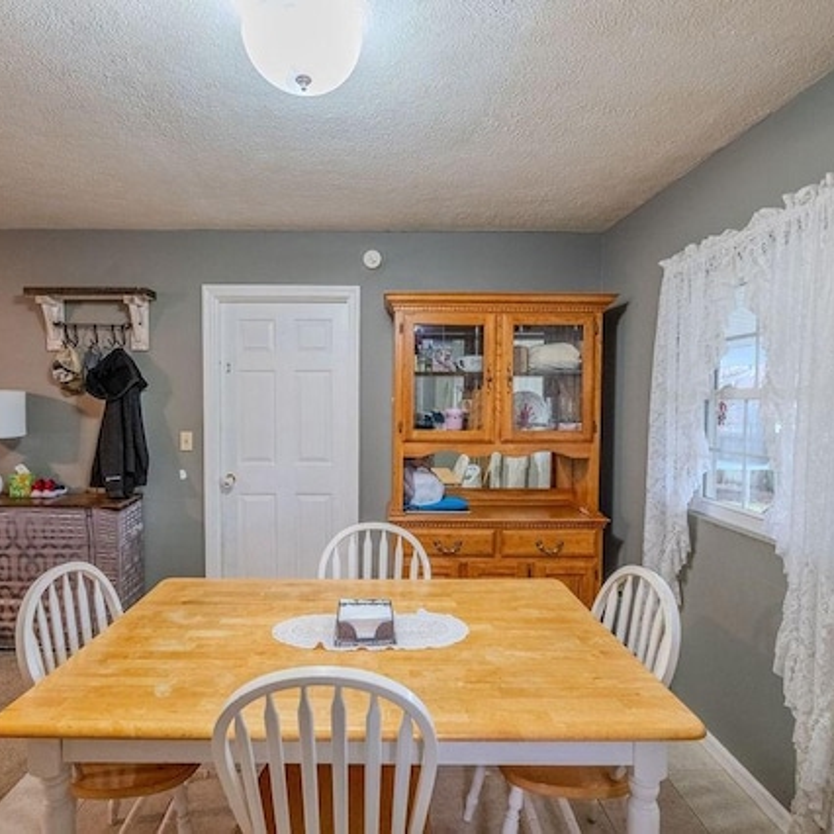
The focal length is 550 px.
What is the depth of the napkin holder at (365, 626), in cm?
150.2
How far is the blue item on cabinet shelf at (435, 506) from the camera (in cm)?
302.3
